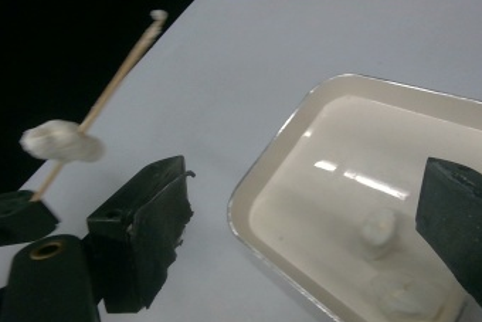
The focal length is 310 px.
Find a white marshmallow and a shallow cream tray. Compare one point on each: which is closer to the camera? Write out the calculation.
White marshmallow: at (54, 141), depth: about 13.1 cm
Shallow cream tray: at (335, 172), depth: about 21.9 cm
Compare the depths: 13.1 < 21.9
Answer: white marshmallow
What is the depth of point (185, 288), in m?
0.221
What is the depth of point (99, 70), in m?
0.687
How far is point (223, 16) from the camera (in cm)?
41.9
